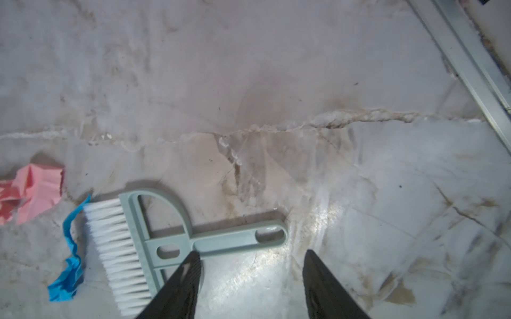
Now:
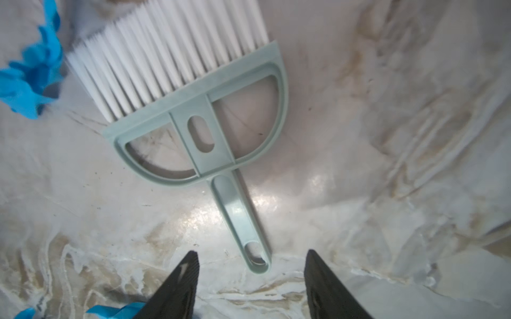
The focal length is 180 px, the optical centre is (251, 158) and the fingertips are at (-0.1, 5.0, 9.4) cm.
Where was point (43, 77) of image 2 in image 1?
[72, 280]
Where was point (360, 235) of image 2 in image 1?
[291, 314]
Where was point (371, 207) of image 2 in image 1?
[286, 291]
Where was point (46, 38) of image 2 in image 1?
[70, 262]
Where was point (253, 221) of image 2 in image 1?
out of view
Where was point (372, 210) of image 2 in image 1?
[289, 293]
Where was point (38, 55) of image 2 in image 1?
[68, 269]
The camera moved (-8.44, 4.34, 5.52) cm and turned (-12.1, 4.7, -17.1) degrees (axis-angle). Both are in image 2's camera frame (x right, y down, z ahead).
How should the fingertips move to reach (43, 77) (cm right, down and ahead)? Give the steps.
Match in image 1: (72, 280)
Lens distortion: small, but non-square pixels can throw off triangulation
Depth by eye ≈ 9.3 cm
Right of the camera ≈ -10.8 cm
Down from the camera ≈ -3.9 cm
From the fingertips = (right, down, depth) − fingertips = (-10.8, -3.9, 9.3) − (-0.1, 5.0, 9.4) = (-10.7, -8.9, -0.1) cm
Between the fingers? no
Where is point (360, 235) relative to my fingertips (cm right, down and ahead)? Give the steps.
Match in image 1: (291, 314)
Lens distortion: small
Corrected for the turn = (291, 314) rotated by (12.1, -4.7, 17.1) degrees = (236, 259)
Parallax in x = 236 − 360 = -124 px
Pixels from centre = 236 − 251 = -15 px
Depth = (focal length × move right − pixels from centre × move ahead) ÷ parallax = (180 × (-8.44) − (-15) × 5.52) ÷ (-124) = (-1519.2 − (-82.8)) ÷ (-124) = -1436.4 ÷ (-124) = 11.6 cm
Right of the camera ≈ 7.1 cm
Down from the camera ≈ 4.7 cm
From the fingertips = (right, down, depth) − fingertips = (7.1, 4.7, 11.6) − (-0.1, 5.0, 9.4) = (7.2, -0.3, 2.2) cm
Between the fingers? no
